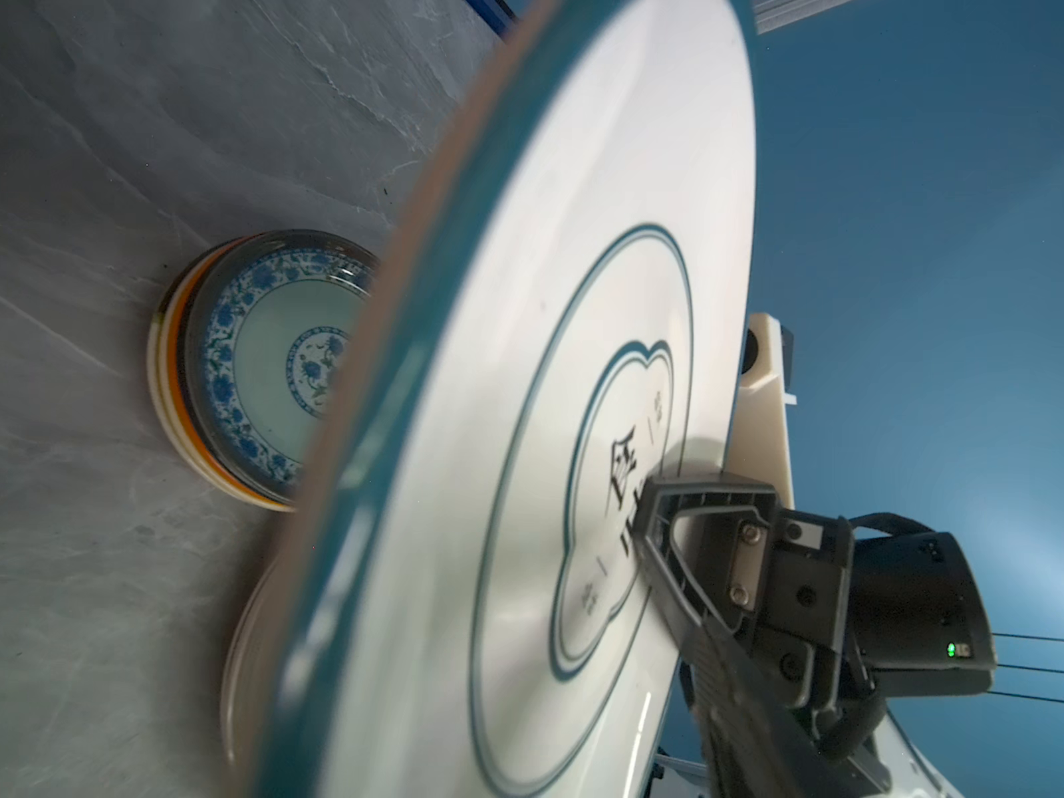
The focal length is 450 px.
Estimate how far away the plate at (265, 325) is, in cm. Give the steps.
Physical size ~ 12.4 cm
Edge pixels: (219, 460), (301, 230)
Apparent size = sqrt((301 - 219)**2 + (460 - 230)**2) = 244 px
Depth = focal length * physical size / apparent size = 450 * 12.4 / 244 = 22.9 cm
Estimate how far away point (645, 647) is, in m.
0.146
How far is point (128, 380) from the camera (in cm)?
21.1
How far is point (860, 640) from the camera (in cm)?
20.3
